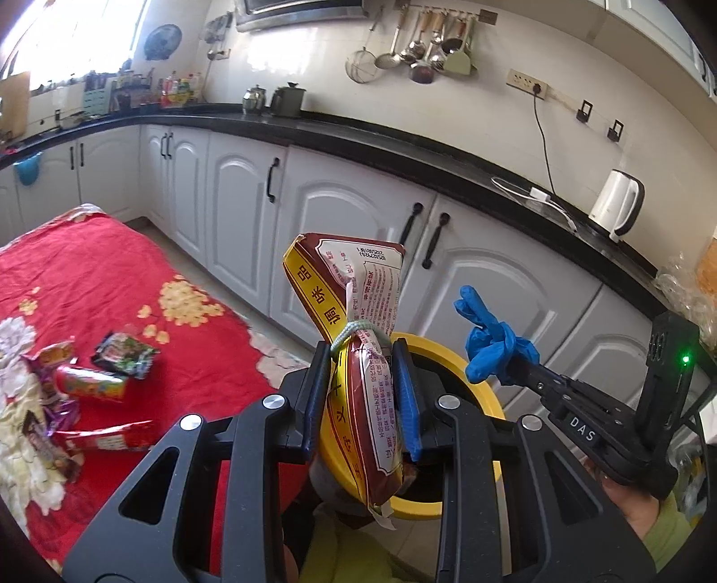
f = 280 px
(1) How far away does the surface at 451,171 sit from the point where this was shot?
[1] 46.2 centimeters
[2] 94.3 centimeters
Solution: 1
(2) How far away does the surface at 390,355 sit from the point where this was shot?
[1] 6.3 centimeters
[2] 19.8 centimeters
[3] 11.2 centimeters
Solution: 3
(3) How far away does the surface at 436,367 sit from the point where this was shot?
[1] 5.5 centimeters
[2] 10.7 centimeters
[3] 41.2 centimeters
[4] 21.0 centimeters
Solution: 3
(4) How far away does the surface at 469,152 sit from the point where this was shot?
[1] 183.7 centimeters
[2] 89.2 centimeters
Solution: 2
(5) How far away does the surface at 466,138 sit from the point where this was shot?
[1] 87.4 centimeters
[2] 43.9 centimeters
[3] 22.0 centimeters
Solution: 1
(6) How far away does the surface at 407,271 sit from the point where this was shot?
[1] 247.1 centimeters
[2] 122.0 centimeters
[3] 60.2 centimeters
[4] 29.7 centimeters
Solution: 3
